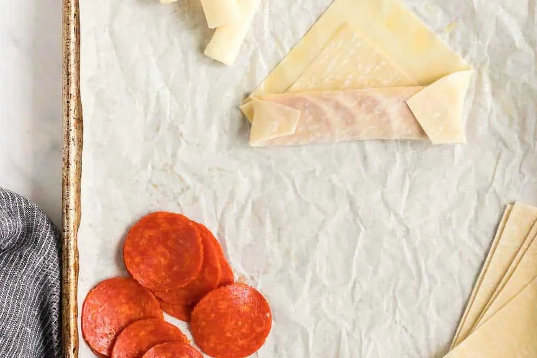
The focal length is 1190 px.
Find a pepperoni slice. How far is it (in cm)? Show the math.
Location: (164, 251)
Endpoints: (124, 246), (202, 256)
Size in pixels = sqrt((202 - 124)**2 + (256 - 246)**2) = 79 px
Physical size ~ 4.9 cm
Distance from the camera = focal length * physical size / size in pixels = 1190 * 4.9 / 79 = 73.8 cm
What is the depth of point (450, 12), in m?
0.76
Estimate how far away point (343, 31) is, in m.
0.76
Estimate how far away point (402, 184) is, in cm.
76.2
